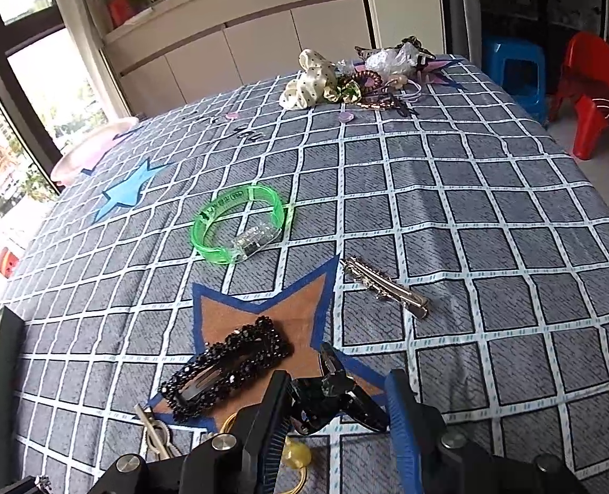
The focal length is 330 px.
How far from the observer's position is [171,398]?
0.526 ft

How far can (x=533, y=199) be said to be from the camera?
0.208 metres

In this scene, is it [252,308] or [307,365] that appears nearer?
[307,365]

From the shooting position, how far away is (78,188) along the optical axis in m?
0.485

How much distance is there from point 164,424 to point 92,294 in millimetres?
169

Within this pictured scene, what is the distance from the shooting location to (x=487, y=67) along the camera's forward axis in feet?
3.535

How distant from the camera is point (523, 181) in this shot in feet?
0.736

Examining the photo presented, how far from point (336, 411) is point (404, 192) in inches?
6.95

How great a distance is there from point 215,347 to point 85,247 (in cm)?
26.8

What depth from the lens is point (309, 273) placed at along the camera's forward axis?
8.19 inches

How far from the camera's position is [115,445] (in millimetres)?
155

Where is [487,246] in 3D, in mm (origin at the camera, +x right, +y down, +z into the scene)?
(117, -4, 187)

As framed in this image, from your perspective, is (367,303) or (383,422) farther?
(367,303)

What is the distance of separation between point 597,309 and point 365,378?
0.149 m

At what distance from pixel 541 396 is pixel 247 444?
0.460 ft

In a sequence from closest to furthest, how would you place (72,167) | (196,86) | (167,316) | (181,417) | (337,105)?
(181,417), (167,316), (337,105), (72,167), (196,86)

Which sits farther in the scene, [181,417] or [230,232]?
[230,232]

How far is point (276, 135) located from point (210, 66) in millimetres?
1187

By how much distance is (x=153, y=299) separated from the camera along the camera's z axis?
231mm

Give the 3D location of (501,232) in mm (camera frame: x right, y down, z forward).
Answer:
(132, -14, 194)

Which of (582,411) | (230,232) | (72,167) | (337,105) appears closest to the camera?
(582,411)

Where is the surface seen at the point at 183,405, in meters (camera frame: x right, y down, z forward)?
(-0.070, 0.085, 0.158)

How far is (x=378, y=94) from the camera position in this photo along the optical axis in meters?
0.370
